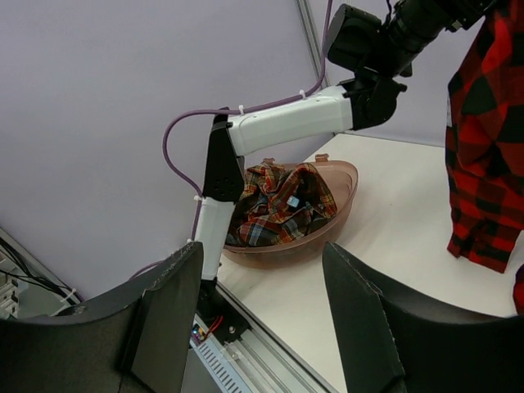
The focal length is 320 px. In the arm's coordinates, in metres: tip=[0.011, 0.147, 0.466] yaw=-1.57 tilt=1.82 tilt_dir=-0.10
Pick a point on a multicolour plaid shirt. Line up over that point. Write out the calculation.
Multicolour plaid shirt: at (485, 134)
Going straight down, the gripper lands: below the picture
Error right in the picture ~ 0.251 m
Error up in the picture ~ 0.283 m
Picture right, in the arm's axes = (cos(yaw), sin(yaw)) = (cos(-1.57), sin(-1.57)) = (0.001, -1.000)
Picture up, in the arm's axes = (-sin(yaw), cos(yaw)) = (1.000, 0.001)
Move = error right * picture right + error up * picture up = 0.251 * (0.001, -1.000) + 0.283 * (1.000, 0.001) = (0.283, -0.251) m
Target = tip + move = (0.011, 0.147) + (0.283, -0.251) = (0.294, -0.104) m
Length of the move = sqrt(0.283**2 + (-0.251)**2) = 0.378 m
Lined up before the move (within 0.02 m)? 0.378 >= 0.02, so no
